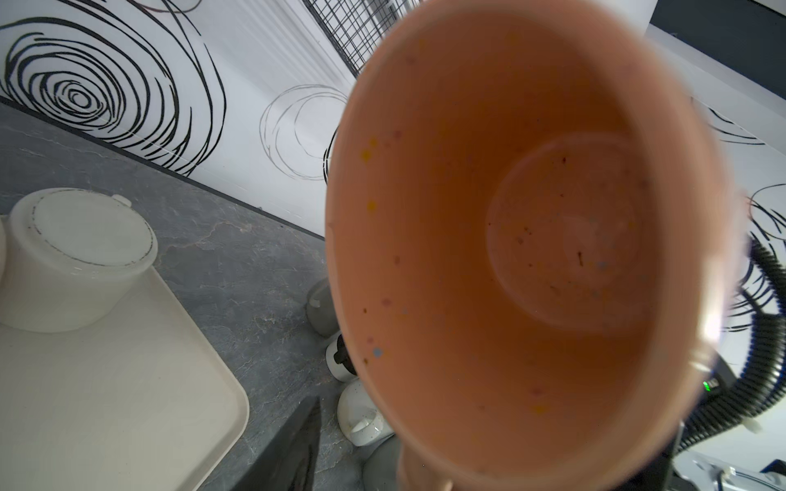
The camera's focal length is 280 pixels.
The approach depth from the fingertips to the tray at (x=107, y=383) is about 10.4 cm.
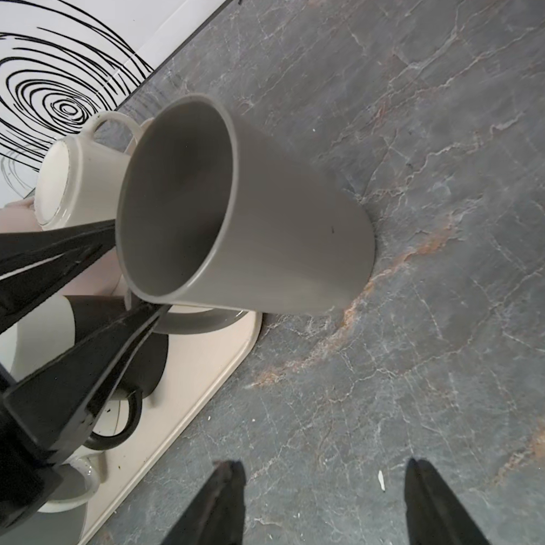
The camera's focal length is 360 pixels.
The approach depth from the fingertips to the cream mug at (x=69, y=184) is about 22.1 cm.
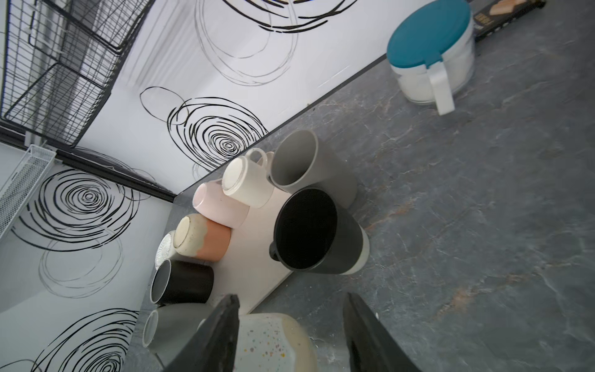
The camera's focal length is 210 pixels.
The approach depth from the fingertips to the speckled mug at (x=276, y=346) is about 2.9 cm.
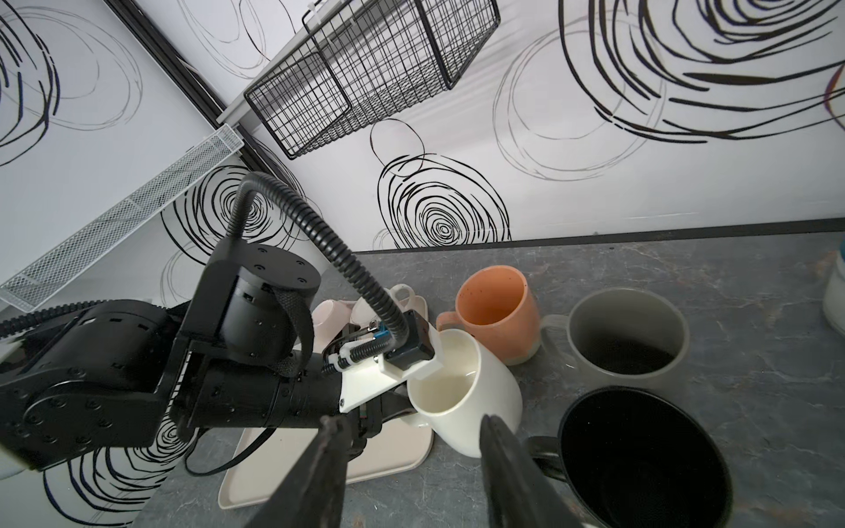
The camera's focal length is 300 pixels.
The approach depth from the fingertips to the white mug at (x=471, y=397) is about 10.0 cm.
